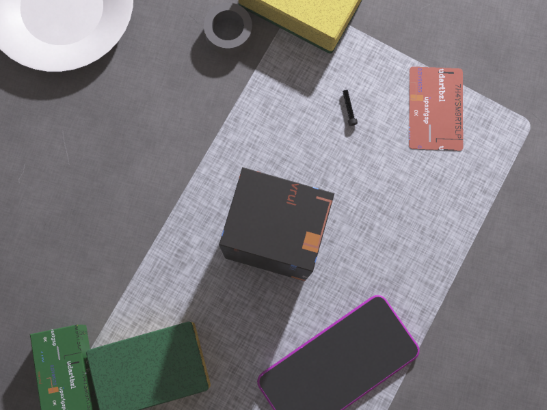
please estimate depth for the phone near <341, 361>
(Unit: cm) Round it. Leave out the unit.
68
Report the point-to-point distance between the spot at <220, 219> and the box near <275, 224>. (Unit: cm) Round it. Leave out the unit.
12
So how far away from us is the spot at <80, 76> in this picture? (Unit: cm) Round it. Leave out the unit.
73
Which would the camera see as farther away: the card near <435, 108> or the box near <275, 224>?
card
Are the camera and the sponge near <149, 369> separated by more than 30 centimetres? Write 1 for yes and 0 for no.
1
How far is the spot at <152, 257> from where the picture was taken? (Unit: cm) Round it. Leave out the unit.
70
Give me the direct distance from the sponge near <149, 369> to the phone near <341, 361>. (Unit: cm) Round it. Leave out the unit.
18
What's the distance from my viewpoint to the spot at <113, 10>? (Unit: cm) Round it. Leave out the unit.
74
